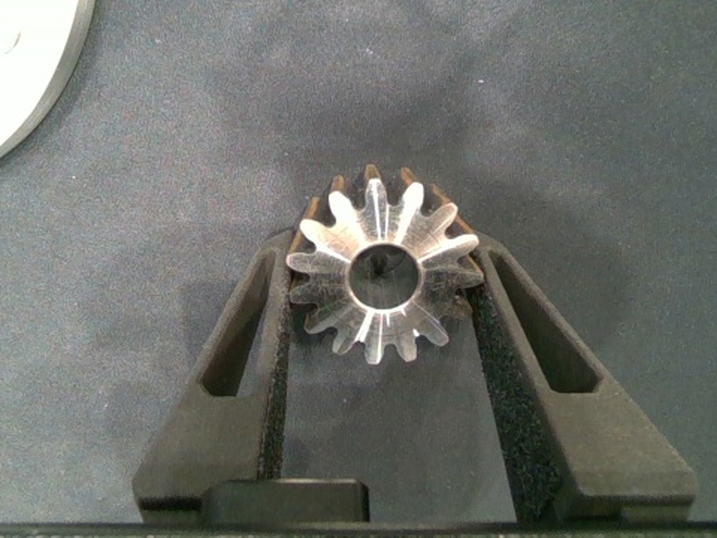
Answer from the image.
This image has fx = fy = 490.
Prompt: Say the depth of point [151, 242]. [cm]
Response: 12.8

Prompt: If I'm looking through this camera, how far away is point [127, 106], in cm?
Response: 11.8

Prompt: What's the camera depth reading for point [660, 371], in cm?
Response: 13.9

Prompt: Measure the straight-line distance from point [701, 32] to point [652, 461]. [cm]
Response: 10.0

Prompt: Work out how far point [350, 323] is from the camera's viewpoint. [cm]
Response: 10.9

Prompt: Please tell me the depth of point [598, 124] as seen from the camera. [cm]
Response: 12.0

